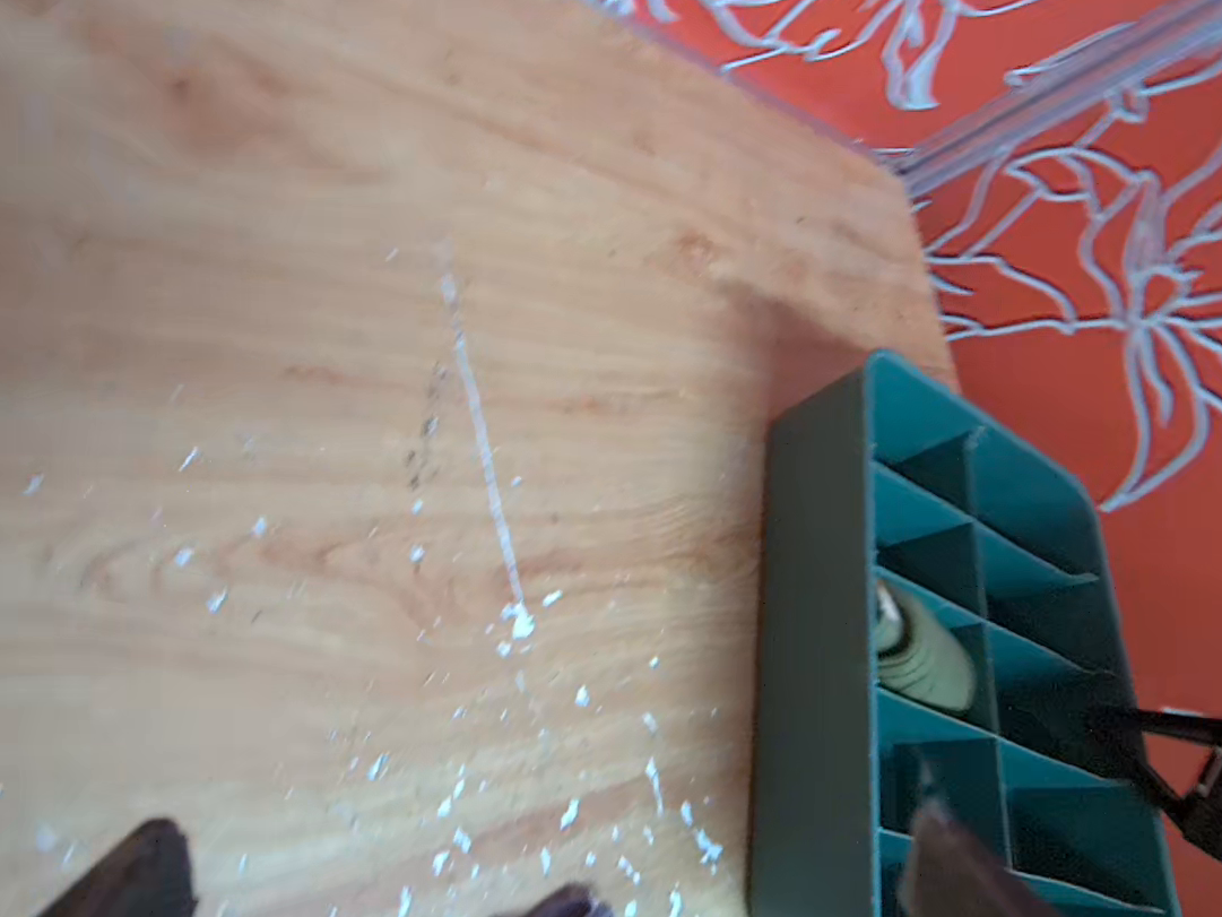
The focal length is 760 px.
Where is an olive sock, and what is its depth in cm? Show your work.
Location: (924, 663)
Endpoints: (896, 693), (937, 619)
Size in the image = √((937 - 896)² + (693 - 619)²) = 85 px
Real size ≈ 4.5 cm
Depth = focal length × real size / size in the image = 760 × 4.5 / 85 = 40.2 cm
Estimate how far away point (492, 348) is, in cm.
36.6
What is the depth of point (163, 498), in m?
0.257
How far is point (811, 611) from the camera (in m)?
0.398
